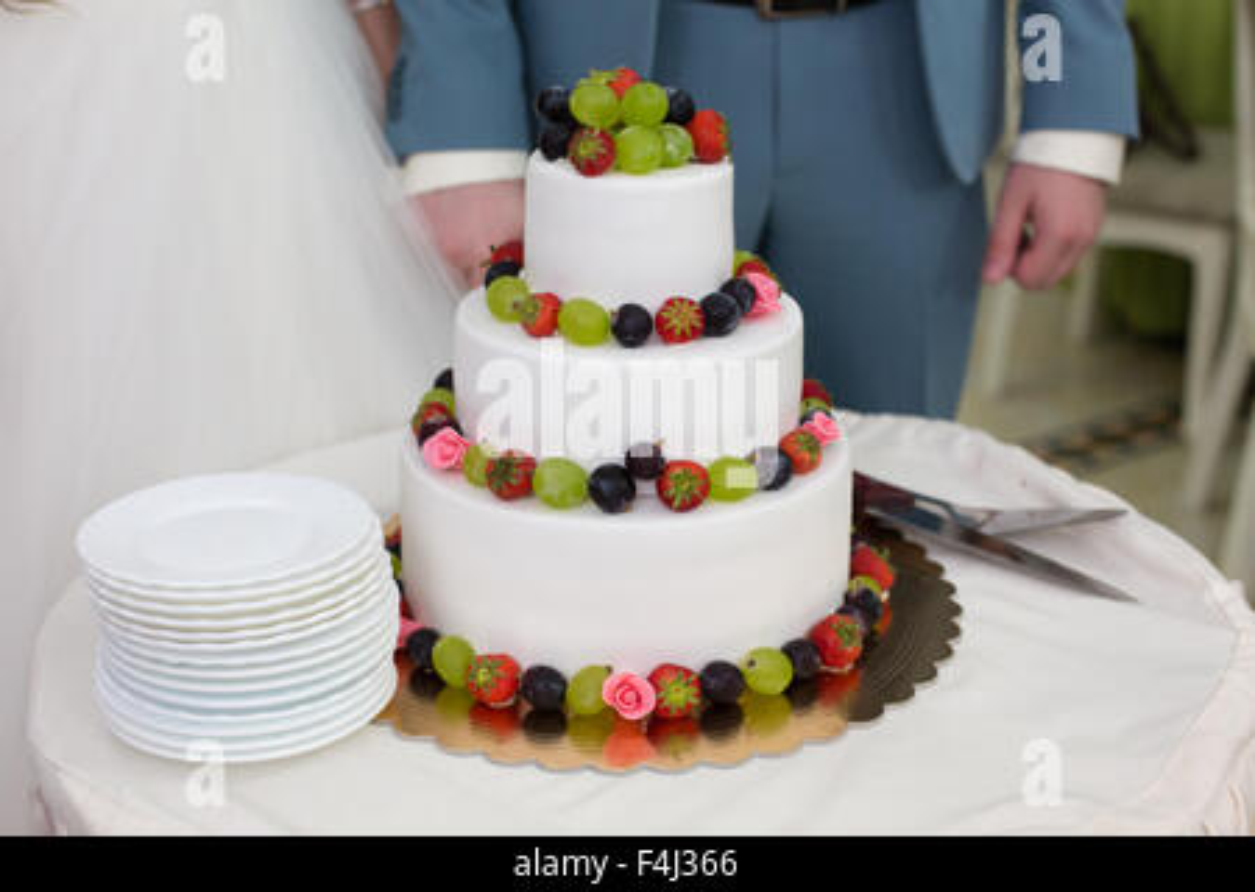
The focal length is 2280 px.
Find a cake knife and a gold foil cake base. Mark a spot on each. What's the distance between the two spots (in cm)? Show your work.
Cake knife: pixel (985, 514), depth ≈ 157.6 cm
Gold foil cake base: pixel (718, 723), depth ≈ 131.8 cm
Difference in the image plane ≈ 22.5 cm
Depth difference = 157.6 - 131.8 = 25.8 cm
Distance = √(difference in the image plane² + depth difference²) = √(22.5² + 25.8²) = 34.2 cm
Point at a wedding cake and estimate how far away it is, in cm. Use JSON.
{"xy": [631, 439], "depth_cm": 133.1}
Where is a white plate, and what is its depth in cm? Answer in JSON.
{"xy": [241, 620], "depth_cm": 123.0}
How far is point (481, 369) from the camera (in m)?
1.363
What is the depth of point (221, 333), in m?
1.667
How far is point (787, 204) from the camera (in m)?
1.847
